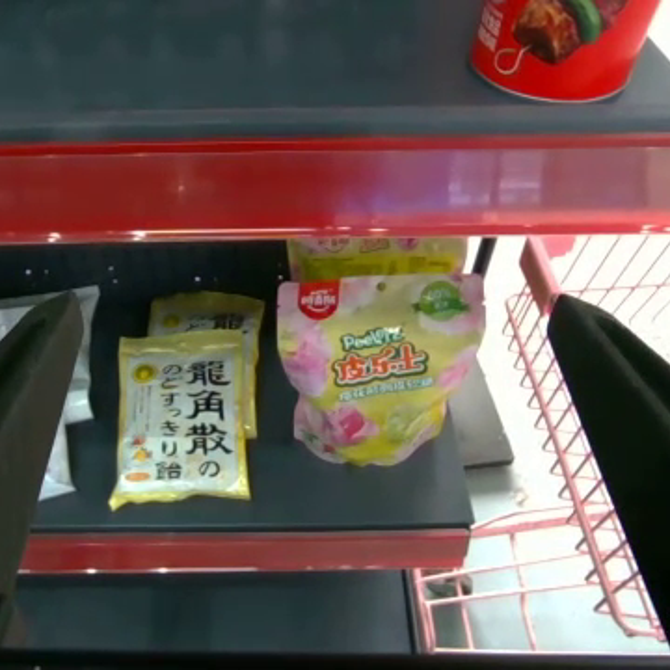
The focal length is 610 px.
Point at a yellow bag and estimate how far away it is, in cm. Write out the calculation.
Position in the image: (183, 449)
Endpoints: (120, 422), (241, 417)
Apparent size = √((241 - 120)² + (422 - 417)²) = 121 px
Physical size ≈ 12.5 cm
Depth = focal length · physical size / apparent size = 610 · 12.5 / 121 = 63.0 cm
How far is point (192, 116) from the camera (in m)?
0.245
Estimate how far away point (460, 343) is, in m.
0.530
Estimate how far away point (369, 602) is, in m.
0.935
